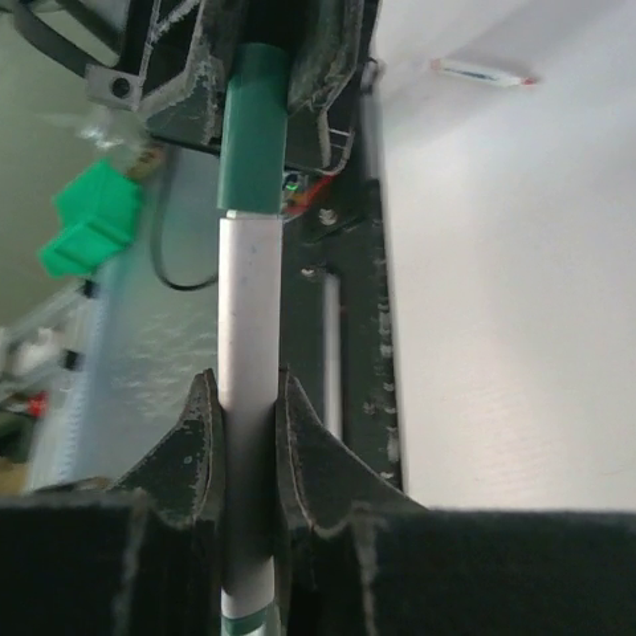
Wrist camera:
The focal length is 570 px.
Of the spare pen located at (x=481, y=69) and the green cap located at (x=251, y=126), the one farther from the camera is the spare pen.
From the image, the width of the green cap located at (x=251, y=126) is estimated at 0.011 meters.
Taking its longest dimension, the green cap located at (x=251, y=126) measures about 0.029 meters.
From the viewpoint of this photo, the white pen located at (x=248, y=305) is 0.106 meters away.
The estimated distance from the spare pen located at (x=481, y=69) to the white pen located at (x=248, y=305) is 0.466 meters.
